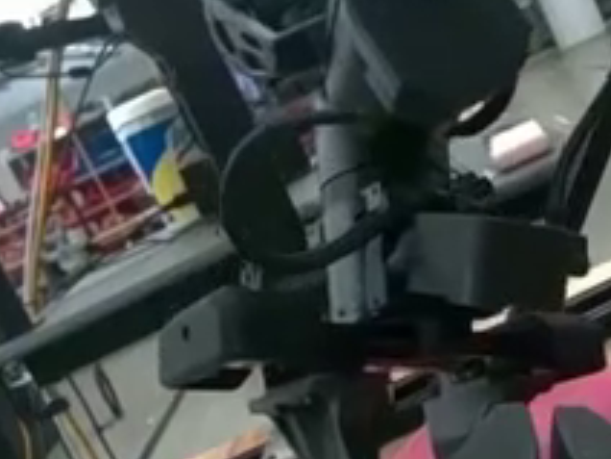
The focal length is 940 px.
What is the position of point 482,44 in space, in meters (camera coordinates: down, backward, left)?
(-0.065, -0.328, -0.063)

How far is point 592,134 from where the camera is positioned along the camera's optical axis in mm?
664

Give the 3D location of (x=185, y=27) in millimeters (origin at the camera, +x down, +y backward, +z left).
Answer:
(-121, -588, 69)

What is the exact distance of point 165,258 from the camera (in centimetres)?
123.9

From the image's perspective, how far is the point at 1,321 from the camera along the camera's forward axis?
1.157 m

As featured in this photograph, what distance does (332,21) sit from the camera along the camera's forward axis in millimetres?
366

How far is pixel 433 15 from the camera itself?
328 mm

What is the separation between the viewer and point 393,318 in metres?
0.361

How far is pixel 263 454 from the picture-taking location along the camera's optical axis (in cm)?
75.5

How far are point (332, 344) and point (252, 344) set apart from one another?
0.034m

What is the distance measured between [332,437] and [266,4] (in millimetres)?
179

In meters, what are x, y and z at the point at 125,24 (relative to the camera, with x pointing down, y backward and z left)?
(-0.119, -0.577, 0.102)

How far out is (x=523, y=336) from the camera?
0.392 meters

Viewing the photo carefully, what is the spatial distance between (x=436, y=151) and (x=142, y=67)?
0.351 m

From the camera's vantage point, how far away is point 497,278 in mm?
334
